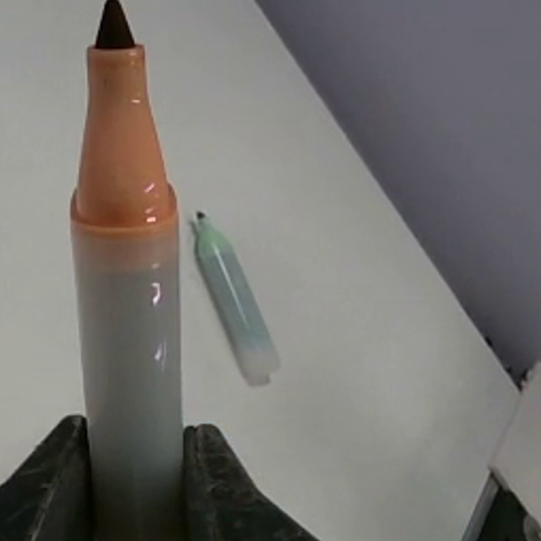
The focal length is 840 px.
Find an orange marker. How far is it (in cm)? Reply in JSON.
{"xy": [122, 211], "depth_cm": 10.4}
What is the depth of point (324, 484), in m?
0.464
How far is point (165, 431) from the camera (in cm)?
12.0
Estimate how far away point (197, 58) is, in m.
0.582
